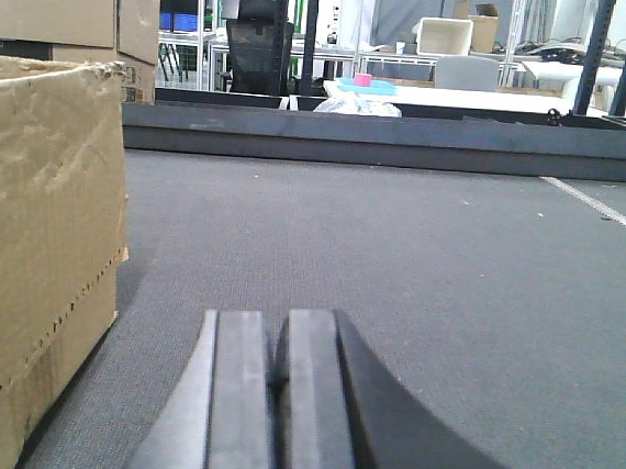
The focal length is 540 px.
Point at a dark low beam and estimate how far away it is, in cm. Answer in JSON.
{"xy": [384, 138], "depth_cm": 96.8}
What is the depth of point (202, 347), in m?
0.101
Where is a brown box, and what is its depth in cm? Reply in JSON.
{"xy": [17, 243], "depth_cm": 26.0}
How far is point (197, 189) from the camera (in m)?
0.771
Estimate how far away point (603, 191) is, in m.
0.899
